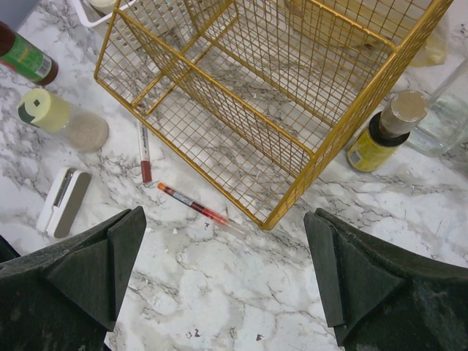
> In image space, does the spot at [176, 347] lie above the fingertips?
No.
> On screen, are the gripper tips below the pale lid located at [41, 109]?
Yes.
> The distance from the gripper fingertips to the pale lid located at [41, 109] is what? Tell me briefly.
Approximately 12.6 inches.
